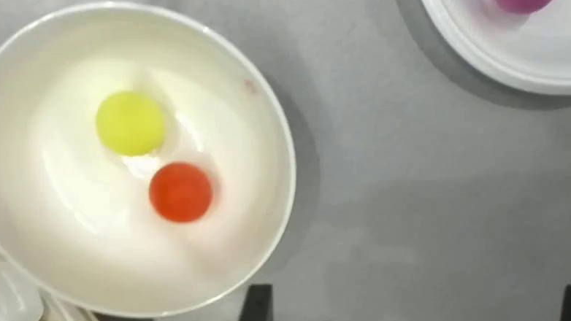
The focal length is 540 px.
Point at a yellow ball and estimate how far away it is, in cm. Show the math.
Position in the image: (131, 122)
Endpoints: (95, 123), (166, 123)
Apparent size = 166 − 95 = 71 px
True size ≈ 4.1 cm
Distance = focal length × true size ÷ apparent size = 540 × 4.1 ÷ 71 = 31.2 cm
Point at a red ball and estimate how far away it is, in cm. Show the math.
Position in the image: (180, 192)
Endpoints: (149, 192), (213, 192)
Apparent size = 213 − 149 = 64 px
True size ≈ 4.0 cm
Distance = focal length × true size ÷ apparent size = 540 × 4.0 ÷ 64 = 33.8 cm
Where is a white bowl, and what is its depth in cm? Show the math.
Position in the image: (23, 262)
Endpoints: (30, 273), (228, 41)
Apparent size = √((228 − 30)² + (273 − 41)²) = 305 px
True size ≈ 17.8 cm
Distance = focal length × true size ÷ apparent size = 540 × 17.8 ÷ 305 = 31.5 cm
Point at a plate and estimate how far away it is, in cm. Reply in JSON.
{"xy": [541, 83], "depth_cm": 34.4}
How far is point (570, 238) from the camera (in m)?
0.413
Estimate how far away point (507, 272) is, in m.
0.419
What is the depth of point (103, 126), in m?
0.320
